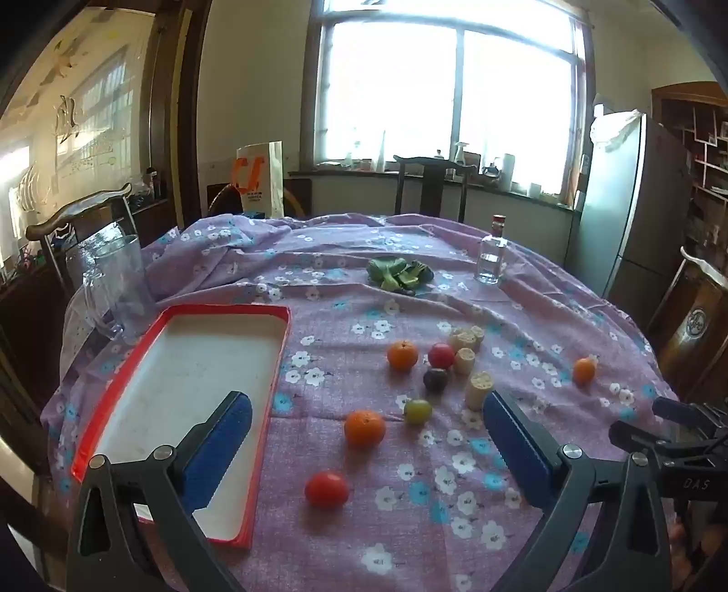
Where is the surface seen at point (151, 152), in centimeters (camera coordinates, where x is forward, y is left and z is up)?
(106.9, 126.9, 93.1)

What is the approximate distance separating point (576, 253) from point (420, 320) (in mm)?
1692

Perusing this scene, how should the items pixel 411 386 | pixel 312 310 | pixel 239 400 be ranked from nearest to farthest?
pixel 239 400, pixel 411 386, pixel 312 310

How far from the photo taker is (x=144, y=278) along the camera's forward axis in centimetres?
31.4

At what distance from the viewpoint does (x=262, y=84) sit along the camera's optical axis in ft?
4.160

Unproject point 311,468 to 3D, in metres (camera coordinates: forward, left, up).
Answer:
(0.215, 0.049, -0.137)

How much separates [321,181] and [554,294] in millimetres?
1524

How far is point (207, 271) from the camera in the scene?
0.451m

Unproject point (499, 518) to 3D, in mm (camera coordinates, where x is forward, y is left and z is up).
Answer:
(172, -113, -177)

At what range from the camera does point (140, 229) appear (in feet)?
3.431

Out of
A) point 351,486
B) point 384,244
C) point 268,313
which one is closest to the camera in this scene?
point 351,486

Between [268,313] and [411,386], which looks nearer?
[411,386]

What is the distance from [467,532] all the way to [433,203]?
5.017 feet

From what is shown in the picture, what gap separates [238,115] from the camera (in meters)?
1.380

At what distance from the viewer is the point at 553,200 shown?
143.1 centimetres

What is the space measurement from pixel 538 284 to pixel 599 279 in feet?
3.990

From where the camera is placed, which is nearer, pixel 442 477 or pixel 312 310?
pixel 442 477

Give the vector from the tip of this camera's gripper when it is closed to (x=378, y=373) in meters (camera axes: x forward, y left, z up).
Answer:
(0.191, -0.012, -0.037)

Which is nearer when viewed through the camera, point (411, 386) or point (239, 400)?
point (239, 400)

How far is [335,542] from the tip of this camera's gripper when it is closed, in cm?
14.6

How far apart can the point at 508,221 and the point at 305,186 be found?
4.273 feet

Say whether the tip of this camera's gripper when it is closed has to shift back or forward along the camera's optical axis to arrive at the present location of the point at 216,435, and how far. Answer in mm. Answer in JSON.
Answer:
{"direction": "back", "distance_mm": 55}

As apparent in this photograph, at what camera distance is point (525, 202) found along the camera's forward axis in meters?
1.470

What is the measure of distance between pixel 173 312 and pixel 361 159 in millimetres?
1562

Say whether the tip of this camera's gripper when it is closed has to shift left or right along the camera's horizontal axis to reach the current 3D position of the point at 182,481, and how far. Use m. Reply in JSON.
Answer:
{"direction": "left", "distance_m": 0.050}

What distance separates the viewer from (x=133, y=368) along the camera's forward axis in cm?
25.9

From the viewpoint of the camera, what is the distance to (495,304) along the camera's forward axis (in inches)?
18.62
